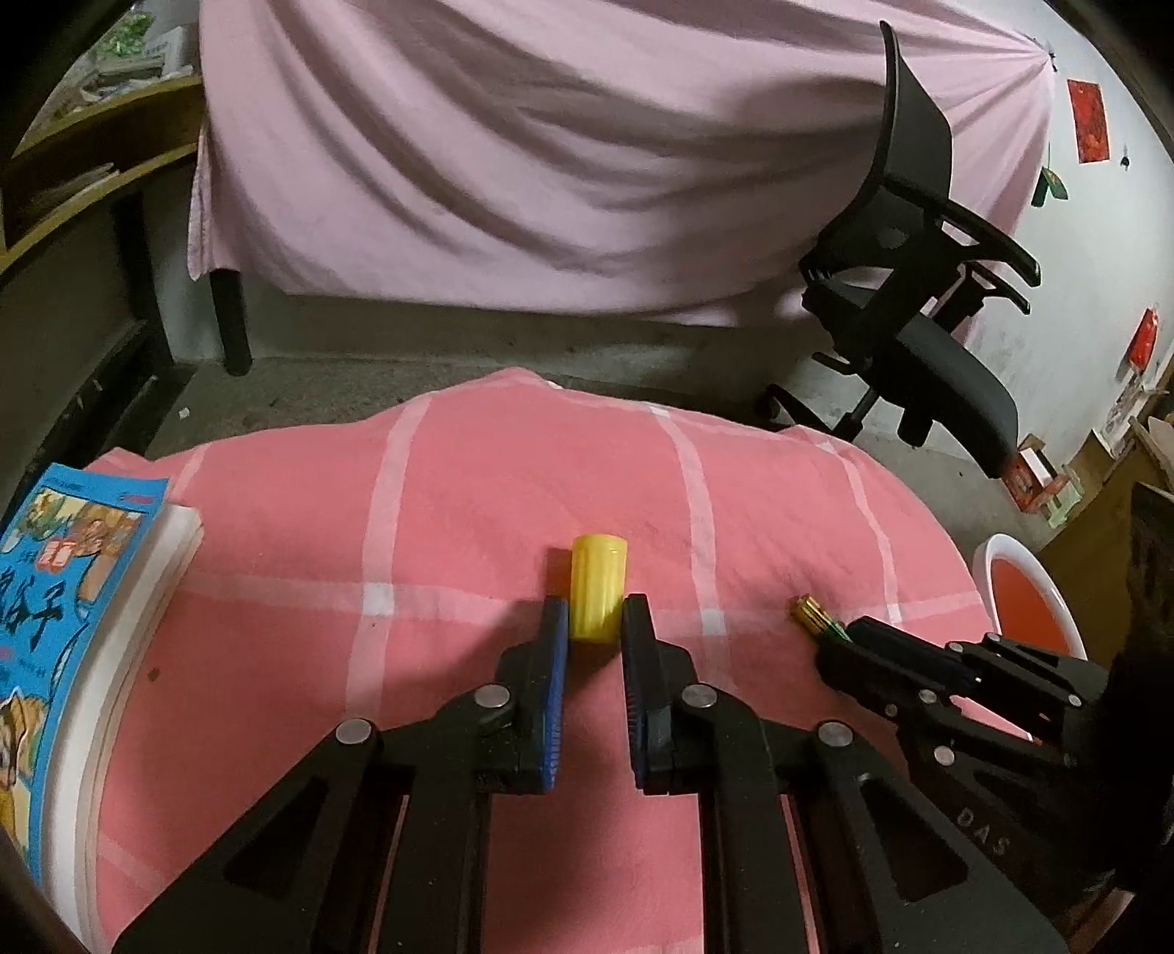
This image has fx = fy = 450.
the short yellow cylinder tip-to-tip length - 3 cm
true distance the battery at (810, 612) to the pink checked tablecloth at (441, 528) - 13 cm
